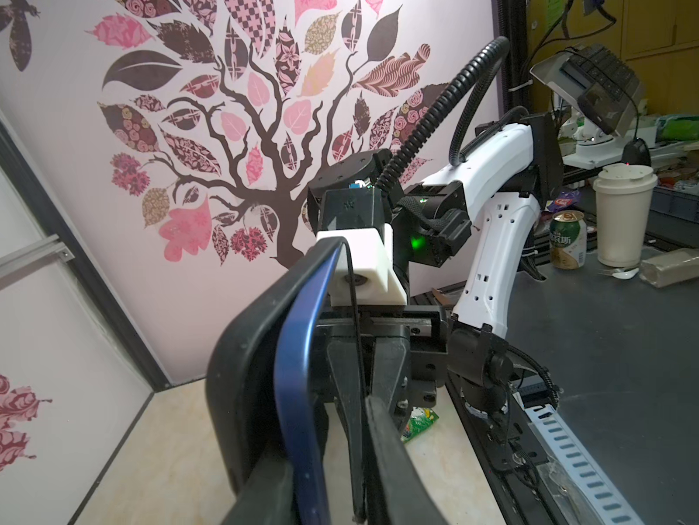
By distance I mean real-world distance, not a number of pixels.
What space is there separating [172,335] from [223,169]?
45.3cm

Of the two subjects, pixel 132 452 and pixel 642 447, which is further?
pixel 132 452

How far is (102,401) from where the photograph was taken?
2.191ft

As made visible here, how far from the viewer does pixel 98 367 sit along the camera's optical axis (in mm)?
684

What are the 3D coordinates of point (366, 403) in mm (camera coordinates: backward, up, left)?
(-92, -40, -5)

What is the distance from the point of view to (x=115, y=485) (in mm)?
555

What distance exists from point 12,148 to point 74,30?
26.9 cm

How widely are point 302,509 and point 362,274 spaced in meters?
0.080

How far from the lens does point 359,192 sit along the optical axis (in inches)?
5.66

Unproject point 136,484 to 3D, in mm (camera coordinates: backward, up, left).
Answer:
(-545, -389, 403)

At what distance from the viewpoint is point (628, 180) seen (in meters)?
0.584

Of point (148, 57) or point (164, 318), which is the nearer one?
point (148, 57)

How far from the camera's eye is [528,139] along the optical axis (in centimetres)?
38.5

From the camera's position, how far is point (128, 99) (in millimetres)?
555

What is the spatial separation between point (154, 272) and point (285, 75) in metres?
0.532

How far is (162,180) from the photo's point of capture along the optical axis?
2.028 ft

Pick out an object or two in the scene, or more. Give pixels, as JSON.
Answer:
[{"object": "black phone case", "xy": [235, 386]}]

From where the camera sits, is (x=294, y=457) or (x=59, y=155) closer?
(x=294, y=457)
